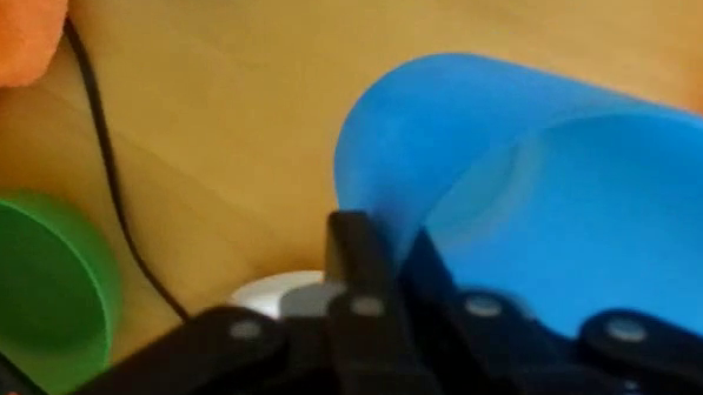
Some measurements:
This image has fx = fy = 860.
Distance (the point at (x=90, y=346), the point at (x=258, y=349)) (millimeters):
343
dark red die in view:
NO.
